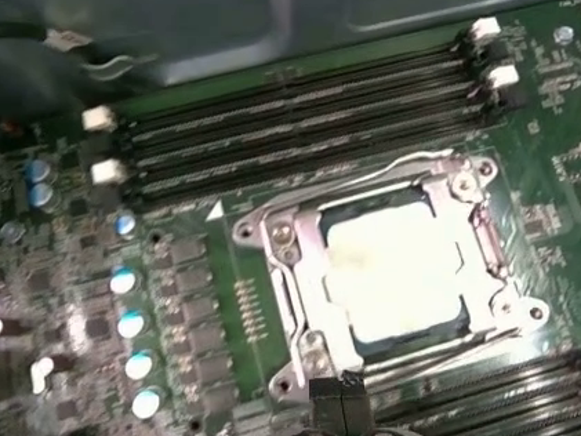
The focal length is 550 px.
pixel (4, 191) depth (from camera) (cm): 20.4
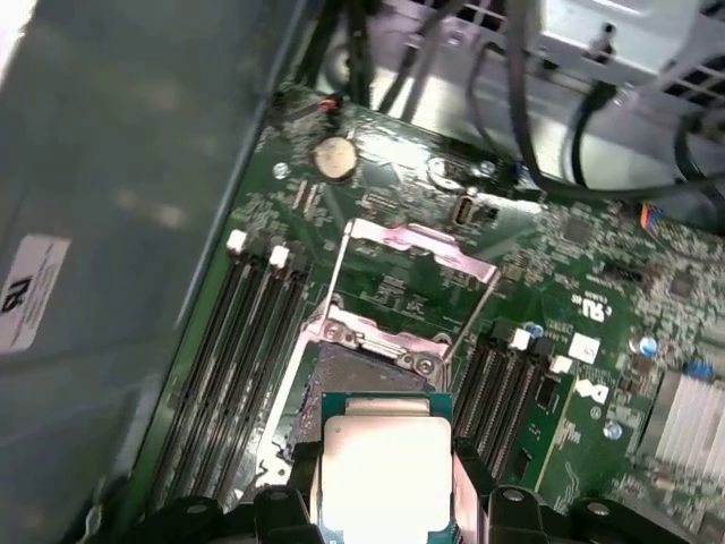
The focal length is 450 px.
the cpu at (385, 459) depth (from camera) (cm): 14.7
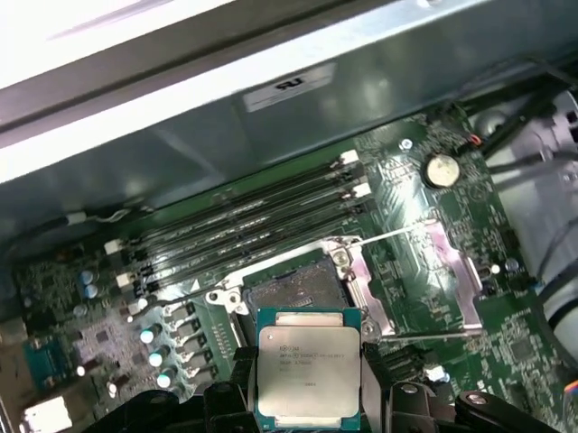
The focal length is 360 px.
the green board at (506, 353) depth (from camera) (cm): 22.3
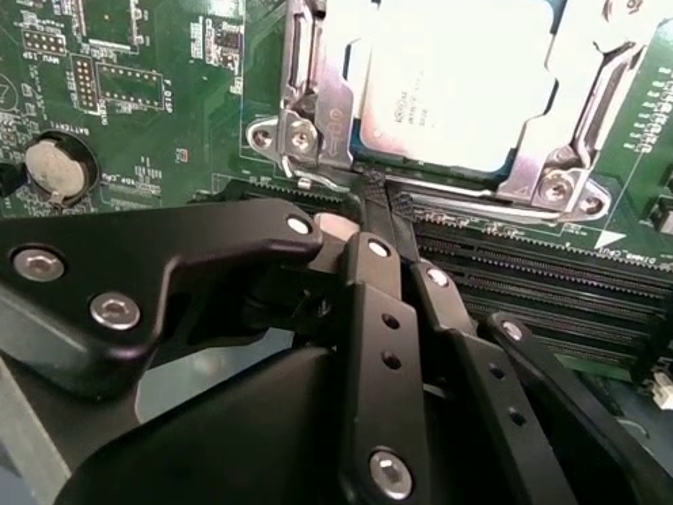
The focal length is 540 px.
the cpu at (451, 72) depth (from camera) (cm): 12.8
